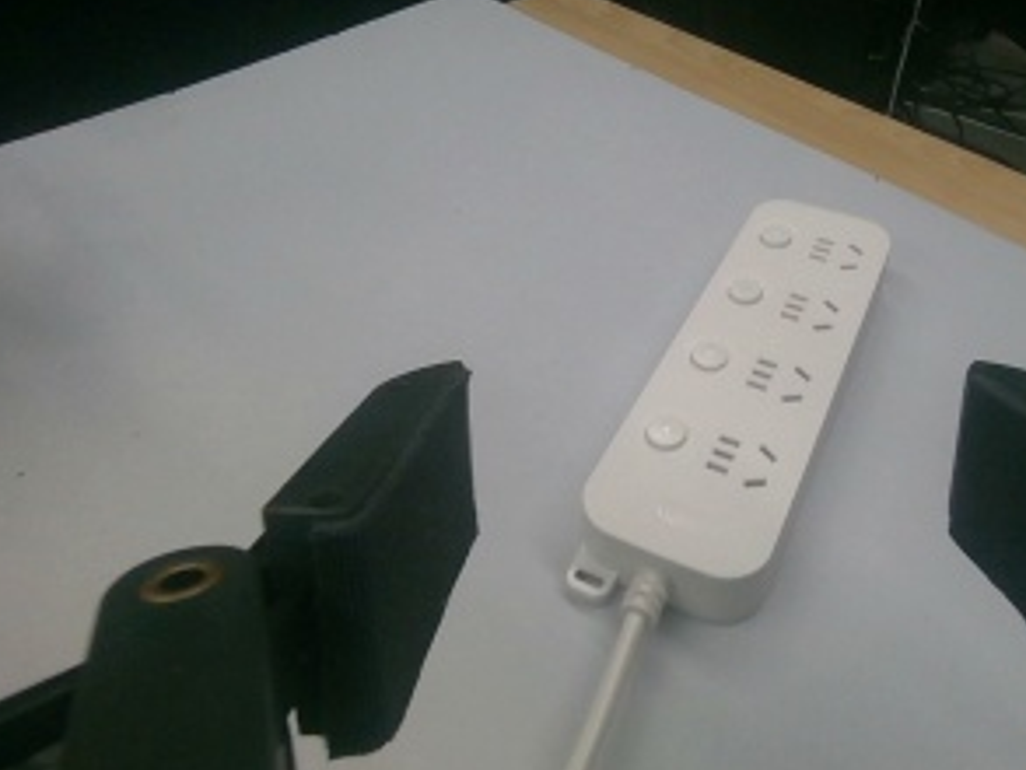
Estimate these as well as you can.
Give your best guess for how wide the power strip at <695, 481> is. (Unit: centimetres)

roughly 6.6 cm

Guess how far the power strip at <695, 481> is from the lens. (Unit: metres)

Looks like 0.262 m.

